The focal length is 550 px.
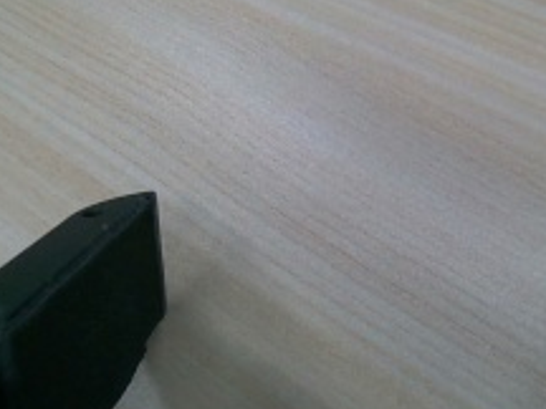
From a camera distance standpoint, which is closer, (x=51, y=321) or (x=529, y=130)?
(x=51, y=321)

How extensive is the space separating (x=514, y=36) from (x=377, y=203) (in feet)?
0.177

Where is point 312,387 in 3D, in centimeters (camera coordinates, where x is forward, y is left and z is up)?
(9.7, -0.7, -3.2)

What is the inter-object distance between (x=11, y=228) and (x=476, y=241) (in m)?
0.092

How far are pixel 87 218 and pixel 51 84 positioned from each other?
0.069 m

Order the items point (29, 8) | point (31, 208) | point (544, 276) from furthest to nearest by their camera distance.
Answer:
point (29, 8) > point (31, 208) > point (544, 276)

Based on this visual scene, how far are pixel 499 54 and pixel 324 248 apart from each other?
0.061 m

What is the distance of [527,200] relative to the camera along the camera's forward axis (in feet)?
0.341

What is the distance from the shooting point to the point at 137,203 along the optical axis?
0.256 feet

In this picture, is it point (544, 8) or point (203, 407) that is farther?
point (544, 8)

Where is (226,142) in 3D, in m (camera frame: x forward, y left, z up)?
(0.119, 0.009, 0.013)

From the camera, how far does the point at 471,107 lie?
0.114 metres

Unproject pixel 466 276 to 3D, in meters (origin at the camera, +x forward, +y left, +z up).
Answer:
(0.100, -0.036, -0.014)

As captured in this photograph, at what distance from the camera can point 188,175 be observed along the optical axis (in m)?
0.118

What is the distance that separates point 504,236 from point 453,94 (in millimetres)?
34

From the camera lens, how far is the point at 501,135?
111mm

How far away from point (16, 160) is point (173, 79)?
3.6 cm

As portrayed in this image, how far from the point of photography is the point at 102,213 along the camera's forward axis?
0.077 meters

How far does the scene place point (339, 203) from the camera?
11.0 centimetres

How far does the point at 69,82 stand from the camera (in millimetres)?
131

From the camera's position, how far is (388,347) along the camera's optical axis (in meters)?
0.097

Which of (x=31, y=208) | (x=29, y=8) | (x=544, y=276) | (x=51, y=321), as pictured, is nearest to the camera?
(x=51, y=321)

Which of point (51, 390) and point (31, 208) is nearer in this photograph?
point (51, 390)
